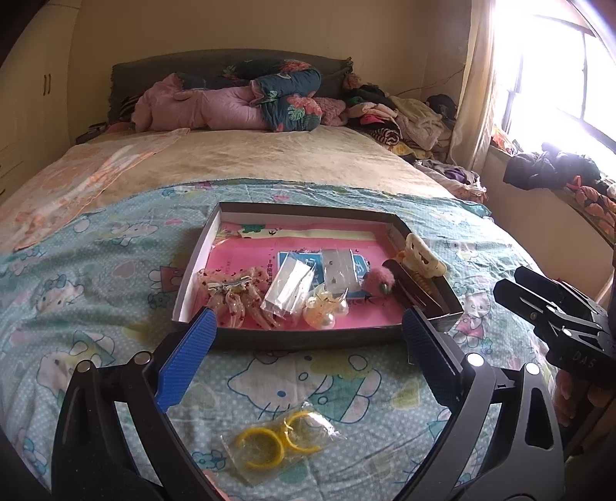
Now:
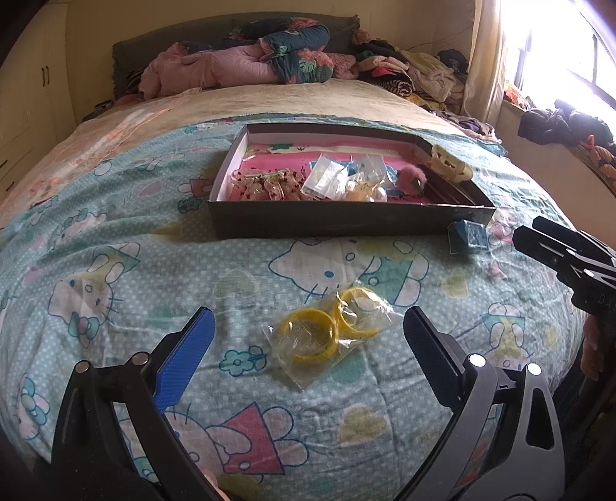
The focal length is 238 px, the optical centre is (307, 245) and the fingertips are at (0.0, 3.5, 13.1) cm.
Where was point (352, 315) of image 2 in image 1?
[297, 437]
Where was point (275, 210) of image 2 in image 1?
[233, 335]
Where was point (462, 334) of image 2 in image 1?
[404, 444]
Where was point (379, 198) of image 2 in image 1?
[340, 311]
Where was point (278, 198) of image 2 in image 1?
[237, 318]
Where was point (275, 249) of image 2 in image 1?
[234, 367]
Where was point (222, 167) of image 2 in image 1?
[190, 264]
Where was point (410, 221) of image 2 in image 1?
[369, 337]
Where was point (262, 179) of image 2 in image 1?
[224, 291]
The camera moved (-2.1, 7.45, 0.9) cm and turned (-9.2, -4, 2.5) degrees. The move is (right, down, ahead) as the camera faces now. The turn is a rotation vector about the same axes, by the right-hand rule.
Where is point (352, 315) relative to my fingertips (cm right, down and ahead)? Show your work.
Match in image 1: (297, 437)
Lens distortion: too large to triangulate
Estimated depth ≈ 15.3 cm
Right of the camera ≈ 3.0 cm
Down from the camera ≈ 4.7 cm
Offset = (right, down, depth) − fingertips = (3.0, 4.7, 15.3) − (0.0, 3.5, 13.1) = (3.0, 1.2, 2.2) cm
Would closing now pinch that exact spot? no
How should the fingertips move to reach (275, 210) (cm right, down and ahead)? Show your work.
Match in image 1: (233, 335)
Lens distortion: too large to triangulate
Estimated depth ≈ 18.6 cm
Right of the camera = (x − centre x) × depth / focal length = (275 − 307) × 18.6 / 238 = -2.5 cm
Down from the camera = (y − centre y) × depth / focal length = (210 − 245) × 18.6 / 238 = -2.7 cm
Offset = (right, down, depth) − fingertips = (-2.5, -2.7, 18.6) − (0.0, 3.5, 13.1) = (-2.5, -6.2, 5.5) cm
Would closing now pinch that exact spot? no
